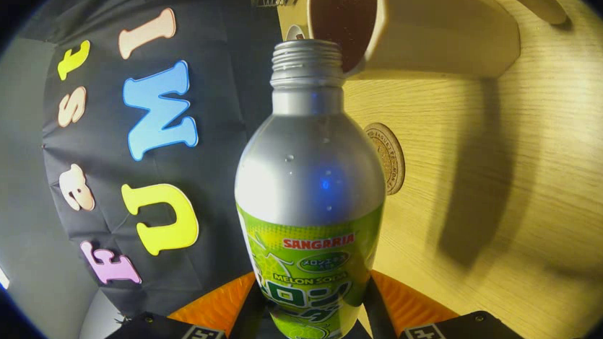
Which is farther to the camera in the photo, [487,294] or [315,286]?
[487,294]

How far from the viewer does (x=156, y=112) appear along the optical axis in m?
0.725

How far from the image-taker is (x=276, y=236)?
0.082 meters

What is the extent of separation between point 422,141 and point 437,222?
0.330 ft

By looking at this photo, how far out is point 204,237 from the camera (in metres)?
0.790

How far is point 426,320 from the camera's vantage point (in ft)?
0.234

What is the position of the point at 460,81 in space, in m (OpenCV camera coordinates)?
(0.126, -0.084, 0.147)

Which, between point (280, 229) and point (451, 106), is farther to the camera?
point (451, 106)

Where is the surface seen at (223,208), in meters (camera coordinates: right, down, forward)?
(-0.274, 0.155, 0.787)

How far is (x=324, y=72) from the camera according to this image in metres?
0.081

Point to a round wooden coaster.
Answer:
(387, 158)

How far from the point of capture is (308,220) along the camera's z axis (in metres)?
0.077

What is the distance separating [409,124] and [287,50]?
0.194 meters

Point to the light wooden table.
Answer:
[531,150]

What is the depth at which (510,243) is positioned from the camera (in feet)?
0.400

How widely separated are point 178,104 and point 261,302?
0.818 metres

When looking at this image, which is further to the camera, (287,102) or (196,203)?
(196,203)

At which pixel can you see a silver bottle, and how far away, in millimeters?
(308, 172), 77 millimeters

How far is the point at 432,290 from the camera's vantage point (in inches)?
9.07

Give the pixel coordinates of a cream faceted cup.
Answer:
[416,13]

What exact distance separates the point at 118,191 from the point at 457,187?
1.043 m
